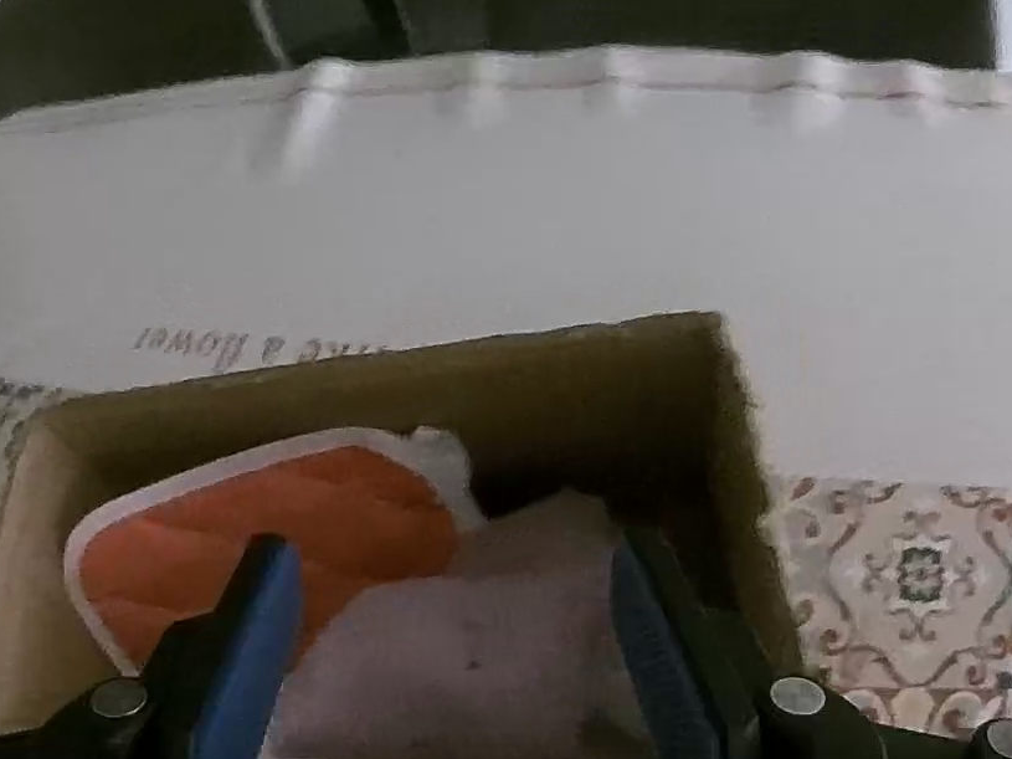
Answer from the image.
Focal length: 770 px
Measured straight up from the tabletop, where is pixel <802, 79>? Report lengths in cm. 0.0
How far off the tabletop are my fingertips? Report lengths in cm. 20.3
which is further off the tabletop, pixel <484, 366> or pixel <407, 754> pixel <484, 366>
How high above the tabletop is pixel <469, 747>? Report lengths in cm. 12.4
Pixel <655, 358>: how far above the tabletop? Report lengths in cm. 14.4
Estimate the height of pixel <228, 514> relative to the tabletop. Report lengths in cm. 11.0
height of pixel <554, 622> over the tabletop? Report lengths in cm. 12.1
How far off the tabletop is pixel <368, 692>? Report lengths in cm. 13.1
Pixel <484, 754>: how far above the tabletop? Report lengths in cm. 12.2
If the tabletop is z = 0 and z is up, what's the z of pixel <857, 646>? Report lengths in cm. 0.0
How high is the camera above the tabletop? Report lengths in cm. 32.8
